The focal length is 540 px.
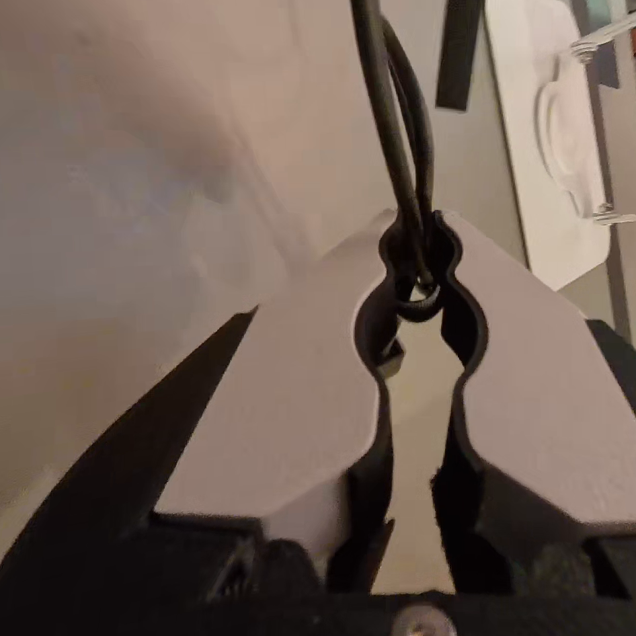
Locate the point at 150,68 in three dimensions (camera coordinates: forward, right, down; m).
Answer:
(0.187, -0.054, -0.084)

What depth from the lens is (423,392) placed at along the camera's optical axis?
0.912 ft

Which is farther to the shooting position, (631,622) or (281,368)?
(281,368)

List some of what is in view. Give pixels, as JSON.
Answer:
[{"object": "bundled black usb cable", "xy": [407, 140]}]

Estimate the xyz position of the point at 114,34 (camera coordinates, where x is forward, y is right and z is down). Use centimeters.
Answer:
(18.0, -6.3, -9.1)

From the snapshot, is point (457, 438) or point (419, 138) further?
point (419, 138)

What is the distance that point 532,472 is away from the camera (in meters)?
0.07

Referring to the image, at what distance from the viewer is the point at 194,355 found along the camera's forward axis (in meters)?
0.09

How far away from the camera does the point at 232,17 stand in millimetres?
207

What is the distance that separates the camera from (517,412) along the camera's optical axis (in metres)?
0.07

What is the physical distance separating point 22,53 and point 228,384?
134mm

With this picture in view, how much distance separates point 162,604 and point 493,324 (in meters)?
0.06

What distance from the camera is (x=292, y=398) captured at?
0.271 feet

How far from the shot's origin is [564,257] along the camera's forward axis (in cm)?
39.1

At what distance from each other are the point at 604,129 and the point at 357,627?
0.55 meters

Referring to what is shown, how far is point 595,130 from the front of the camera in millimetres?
442

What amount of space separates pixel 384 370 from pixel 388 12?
184mm

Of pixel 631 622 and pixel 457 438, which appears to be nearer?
pixel 631 622
